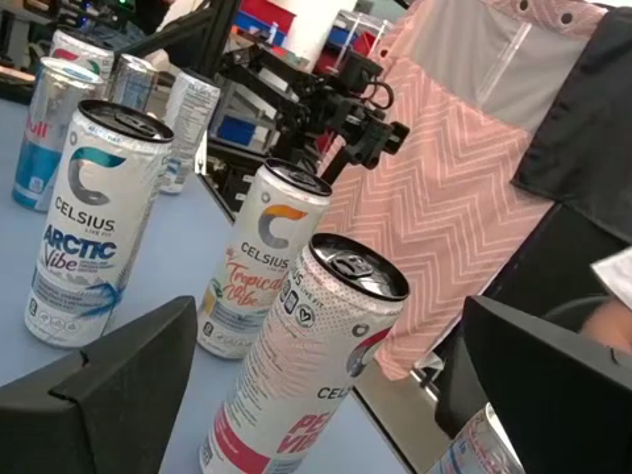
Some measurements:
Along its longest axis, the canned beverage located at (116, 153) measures 0.163m.
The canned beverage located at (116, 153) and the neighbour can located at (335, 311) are 0.145m apart.
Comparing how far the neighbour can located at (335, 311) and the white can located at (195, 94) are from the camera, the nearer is the neighbour can.
